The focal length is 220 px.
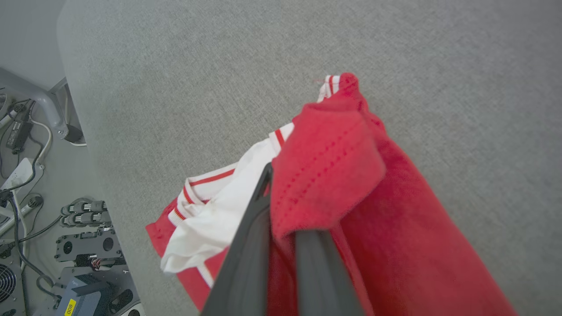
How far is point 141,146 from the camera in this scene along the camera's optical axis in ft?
0.672

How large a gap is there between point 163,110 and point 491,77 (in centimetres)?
27.3

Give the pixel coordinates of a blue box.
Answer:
(89, 295)

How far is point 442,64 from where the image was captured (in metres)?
0.158

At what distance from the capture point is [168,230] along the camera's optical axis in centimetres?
16.4

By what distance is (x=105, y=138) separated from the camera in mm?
226

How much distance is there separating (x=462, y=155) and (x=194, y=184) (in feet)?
0.637

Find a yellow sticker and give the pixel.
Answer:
(70, 307)

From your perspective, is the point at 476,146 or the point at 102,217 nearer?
the point at 476,146

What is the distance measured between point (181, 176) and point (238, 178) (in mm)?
61

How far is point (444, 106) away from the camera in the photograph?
147 mm

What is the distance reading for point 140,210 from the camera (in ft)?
0.618

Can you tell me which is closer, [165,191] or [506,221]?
[506,221]

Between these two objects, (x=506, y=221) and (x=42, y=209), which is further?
(x=42, y=209)

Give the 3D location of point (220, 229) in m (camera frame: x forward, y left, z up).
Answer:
(0.144, 0.040, -0.050)

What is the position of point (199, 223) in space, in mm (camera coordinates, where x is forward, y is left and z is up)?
(148, 55, -48)

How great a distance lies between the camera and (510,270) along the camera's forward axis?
4.44 inches

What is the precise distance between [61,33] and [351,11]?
43.3 cm

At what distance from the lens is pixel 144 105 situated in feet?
0.703
